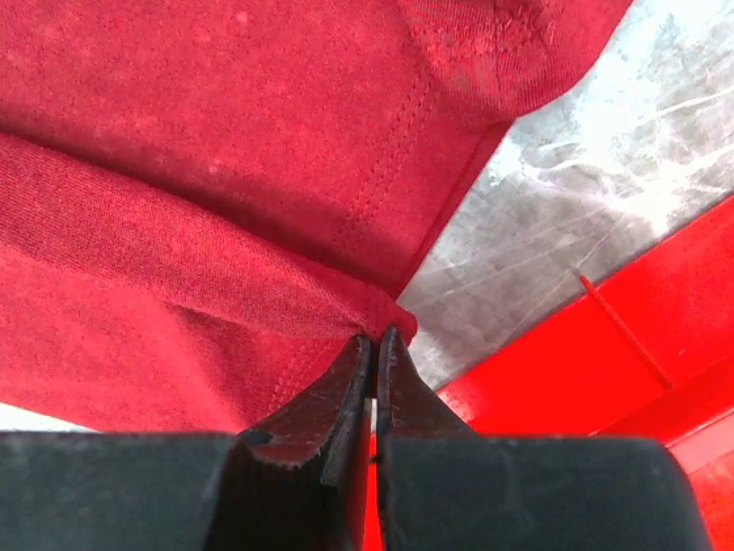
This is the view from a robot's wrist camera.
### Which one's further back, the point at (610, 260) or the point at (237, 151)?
It's the point at (610, 260).

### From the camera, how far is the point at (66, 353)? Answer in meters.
The camera is 0.179 meters from the point at (66, 353).

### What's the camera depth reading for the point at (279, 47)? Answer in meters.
0.133 meters, roughly.

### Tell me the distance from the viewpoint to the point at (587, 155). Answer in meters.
I'd say 0.153 meters.

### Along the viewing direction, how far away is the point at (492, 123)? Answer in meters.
0.144 meters or so.

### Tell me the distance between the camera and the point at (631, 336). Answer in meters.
It's about 0.141 meters away.

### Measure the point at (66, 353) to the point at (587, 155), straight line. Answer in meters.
Looks like 0.182 meters.

